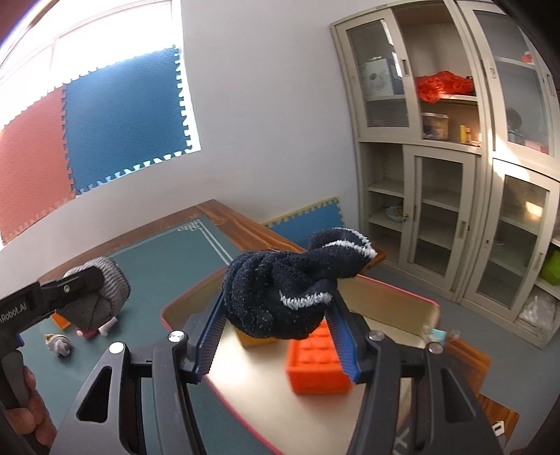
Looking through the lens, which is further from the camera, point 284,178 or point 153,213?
point 284,178

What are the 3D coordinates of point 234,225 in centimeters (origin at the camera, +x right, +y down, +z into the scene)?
(-11.0, -3.5, 56.3)

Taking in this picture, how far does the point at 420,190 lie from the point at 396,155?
44.7cm

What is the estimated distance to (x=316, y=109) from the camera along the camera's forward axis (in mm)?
1007

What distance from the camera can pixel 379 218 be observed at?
4.684 ft

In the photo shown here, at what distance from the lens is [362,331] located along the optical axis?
0.259 ft

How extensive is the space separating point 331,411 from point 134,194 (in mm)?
901

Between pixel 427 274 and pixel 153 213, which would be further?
pixel 427 274

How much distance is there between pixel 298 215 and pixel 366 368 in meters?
1.079

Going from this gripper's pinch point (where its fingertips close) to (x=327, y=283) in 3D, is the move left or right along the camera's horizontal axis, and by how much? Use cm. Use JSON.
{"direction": "right", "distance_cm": 2.3}

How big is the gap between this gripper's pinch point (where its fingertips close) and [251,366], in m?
0.119

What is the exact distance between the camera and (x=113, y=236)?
70.2 centimetres

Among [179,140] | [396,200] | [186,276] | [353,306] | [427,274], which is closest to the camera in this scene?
[353,306]

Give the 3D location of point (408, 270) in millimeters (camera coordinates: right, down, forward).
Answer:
(885, 212, 1225)

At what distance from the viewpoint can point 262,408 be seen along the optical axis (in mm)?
149

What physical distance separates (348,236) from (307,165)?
3.487 ft

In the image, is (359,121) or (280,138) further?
(359,121)

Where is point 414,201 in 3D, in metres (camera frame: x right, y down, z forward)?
(0.792, -0.212, 1.034)

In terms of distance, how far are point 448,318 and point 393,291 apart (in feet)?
3.861

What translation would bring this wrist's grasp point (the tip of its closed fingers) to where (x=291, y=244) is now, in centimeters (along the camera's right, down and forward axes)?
(2.9, -2.6, 29.7)

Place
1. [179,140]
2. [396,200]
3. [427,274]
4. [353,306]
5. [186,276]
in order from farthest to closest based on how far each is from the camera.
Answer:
[396,200], [427,274], [179,140], [186,276], [353,306]

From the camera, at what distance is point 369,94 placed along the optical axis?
3.310 ft

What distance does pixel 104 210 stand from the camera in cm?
65.4

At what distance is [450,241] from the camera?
994mm

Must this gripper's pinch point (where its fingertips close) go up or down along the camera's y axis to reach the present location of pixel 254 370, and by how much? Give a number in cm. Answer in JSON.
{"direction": "down", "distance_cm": 9.8}

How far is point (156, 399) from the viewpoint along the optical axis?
0.043m

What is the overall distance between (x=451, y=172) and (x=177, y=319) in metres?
1.544
